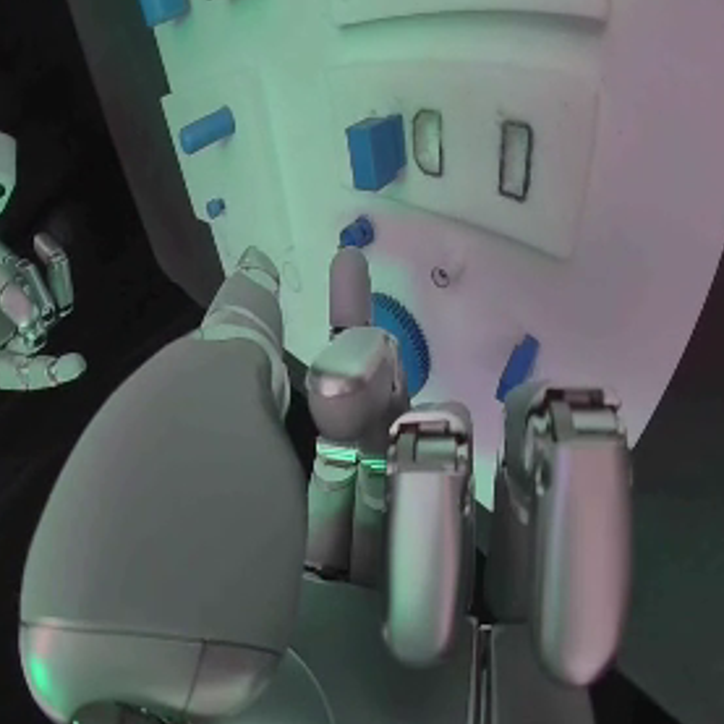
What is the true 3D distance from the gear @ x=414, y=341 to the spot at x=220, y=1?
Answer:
0.197 m
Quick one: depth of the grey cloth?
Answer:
not in this picture
